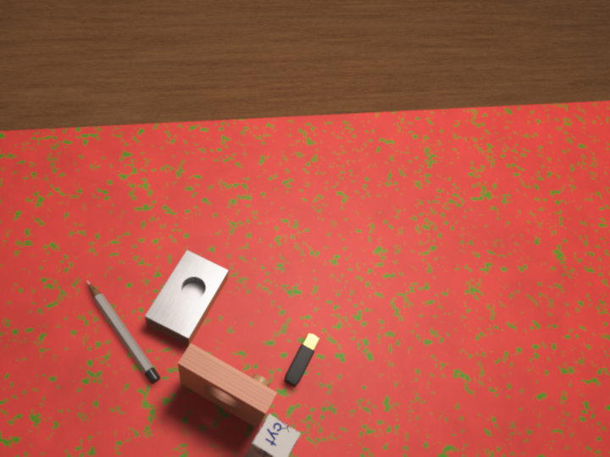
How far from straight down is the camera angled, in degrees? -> 28 degrees
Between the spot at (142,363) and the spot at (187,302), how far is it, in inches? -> 2.8 inches
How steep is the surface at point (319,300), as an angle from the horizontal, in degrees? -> 0 degrees
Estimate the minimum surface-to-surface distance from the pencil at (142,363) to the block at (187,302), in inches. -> 0.7 inches
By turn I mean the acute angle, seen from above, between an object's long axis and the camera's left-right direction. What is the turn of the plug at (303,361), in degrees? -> 64 degrees
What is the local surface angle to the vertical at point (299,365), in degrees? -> 90 degrees
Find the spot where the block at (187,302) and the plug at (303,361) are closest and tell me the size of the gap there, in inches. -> 3.9 inches
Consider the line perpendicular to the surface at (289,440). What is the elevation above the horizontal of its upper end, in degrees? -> 90 degrees
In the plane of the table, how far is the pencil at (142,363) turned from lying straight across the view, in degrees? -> 51 degrees
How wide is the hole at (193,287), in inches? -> 1.0 inches
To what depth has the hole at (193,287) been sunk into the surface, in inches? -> 0.6 inches
